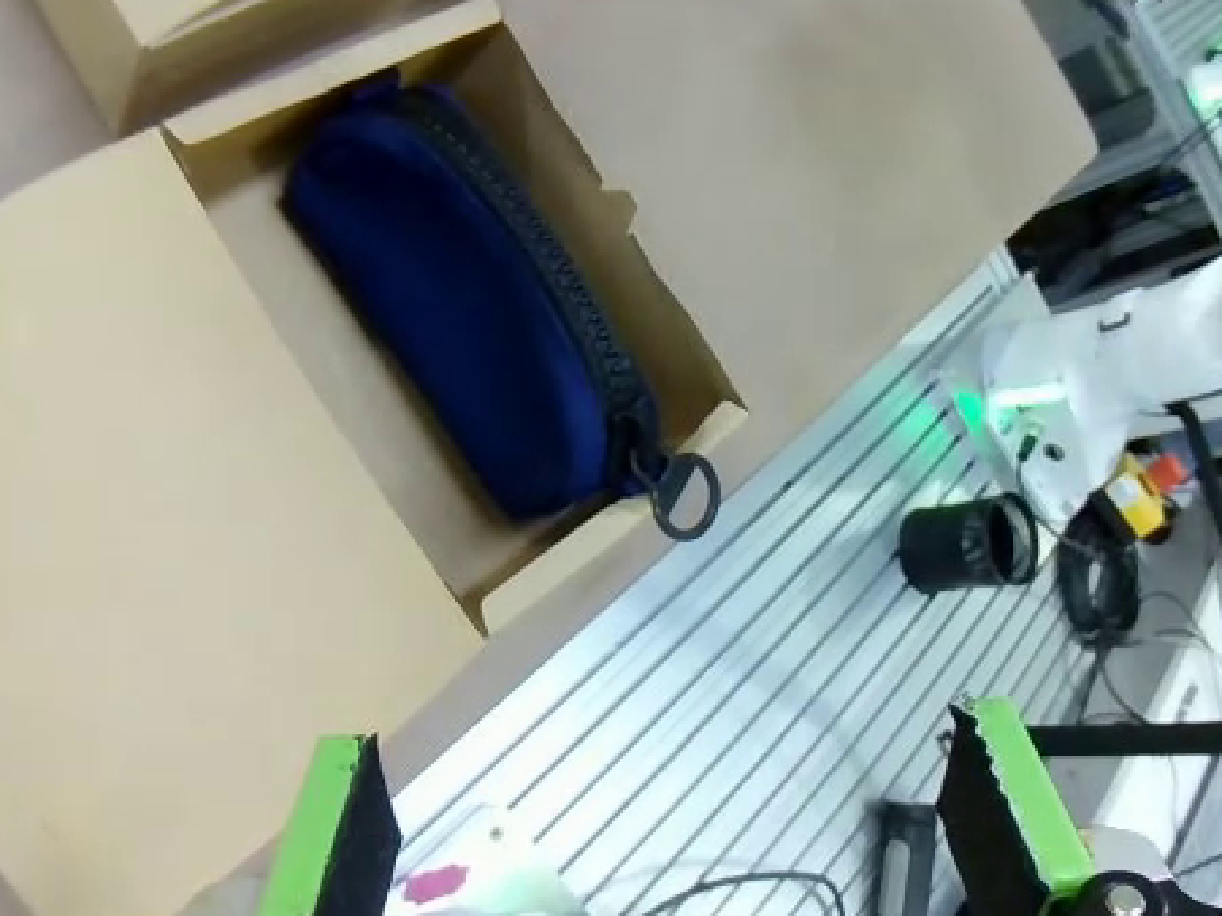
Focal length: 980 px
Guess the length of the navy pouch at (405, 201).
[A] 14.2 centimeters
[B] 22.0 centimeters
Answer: B
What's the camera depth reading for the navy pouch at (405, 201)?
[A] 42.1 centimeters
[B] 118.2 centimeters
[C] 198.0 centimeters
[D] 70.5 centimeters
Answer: A
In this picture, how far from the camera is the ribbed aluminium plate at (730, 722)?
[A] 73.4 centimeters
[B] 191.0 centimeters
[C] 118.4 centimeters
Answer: A
